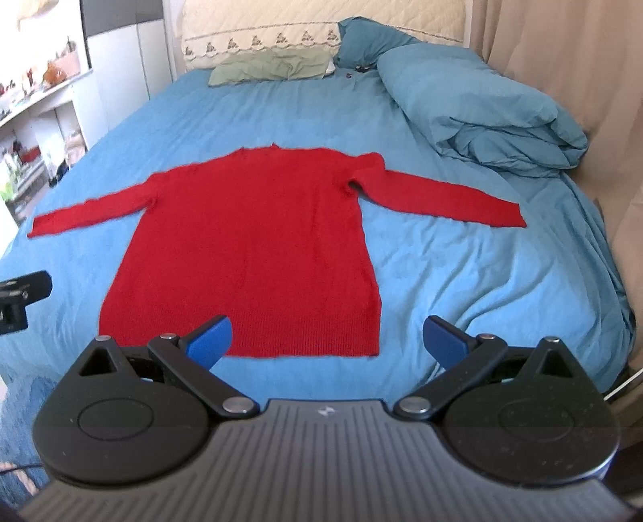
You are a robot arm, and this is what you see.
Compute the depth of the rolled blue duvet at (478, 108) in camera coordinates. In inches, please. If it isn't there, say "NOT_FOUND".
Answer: Somewhere near 25 in.
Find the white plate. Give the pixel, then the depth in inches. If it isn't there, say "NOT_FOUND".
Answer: NOT_FOUND
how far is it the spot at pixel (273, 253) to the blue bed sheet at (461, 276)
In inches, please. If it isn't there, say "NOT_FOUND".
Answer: It's about 12 in.
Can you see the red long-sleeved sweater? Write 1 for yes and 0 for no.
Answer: 1
